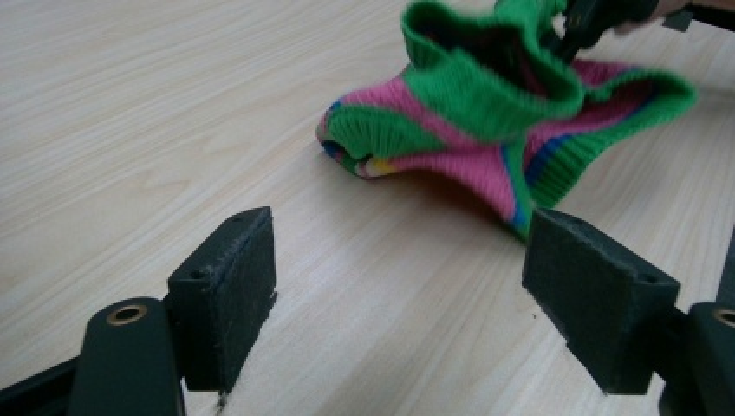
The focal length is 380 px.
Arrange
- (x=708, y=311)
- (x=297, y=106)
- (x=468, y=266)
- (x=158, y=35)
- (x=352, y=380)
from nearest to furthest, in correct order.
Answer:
1. (x=708, y=311)
2. (x=352, y=380)
3. (x=468, y=266)
4. (x=297, y=106)
5. (x=158, y=35)

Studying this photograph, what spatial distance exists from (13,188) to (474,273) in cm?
23.7

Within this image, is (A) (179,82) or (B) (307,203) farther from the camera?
(A) (179,82)

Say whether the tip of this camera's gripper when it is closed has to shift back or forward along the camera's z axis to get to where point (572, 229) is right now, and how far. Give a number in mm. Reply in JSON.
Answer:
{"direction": "back", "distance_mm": 31}

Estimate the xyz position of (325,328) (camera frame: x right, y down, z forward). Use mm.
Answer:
(-18, 50, 157)

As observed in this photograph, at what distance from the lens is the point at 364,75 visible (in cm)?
27.4

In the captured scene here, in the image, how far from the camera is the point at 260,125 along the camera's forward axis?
9.19 inches

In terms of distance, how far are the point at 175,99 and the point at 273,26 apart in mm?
115

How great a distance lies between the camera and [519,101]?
150 millimetres

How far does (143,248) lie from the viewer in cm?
17.5

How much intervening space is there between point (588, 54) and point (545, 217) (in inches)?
11.47

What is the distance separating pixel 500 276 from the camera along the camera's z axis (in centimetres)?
17.7

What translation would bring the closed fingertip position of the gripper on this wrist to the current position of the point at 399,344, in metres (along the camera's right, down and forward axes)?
(0.004, 0.048, 0.041)

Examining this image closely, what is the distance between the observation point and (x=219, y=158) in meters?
0.214

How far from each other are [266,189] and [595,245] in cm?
16.2

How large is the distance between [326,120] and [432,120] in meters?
0.060

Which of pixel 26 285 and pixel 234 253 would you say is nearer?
pixel 234 253

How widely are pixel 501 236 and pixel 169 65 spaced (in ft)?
0.835

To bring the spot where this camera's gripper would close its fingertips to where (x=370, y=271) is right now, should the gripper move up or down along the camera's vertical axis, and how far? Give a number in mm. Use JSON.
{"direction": "down", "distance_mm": 22}

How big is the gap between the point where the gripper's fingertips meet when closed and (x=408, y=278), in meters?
0.066

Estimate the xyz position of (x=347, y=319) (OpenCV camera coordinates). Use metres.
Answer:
(-0.009, 0.047, 0.160)

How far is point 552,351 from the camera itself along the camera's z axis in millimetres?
156

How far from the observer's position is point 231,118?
237mm

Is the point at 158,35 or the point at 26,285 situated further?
the point at 158,35

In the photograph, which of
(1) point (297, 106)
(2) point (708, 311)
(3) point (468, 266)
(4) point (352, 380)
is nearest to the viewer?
(2) point (708, 311)

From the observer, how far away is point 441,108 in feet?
0.526

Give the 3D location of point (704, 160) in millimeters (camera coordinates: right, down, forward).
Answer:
(213, -30, 236)
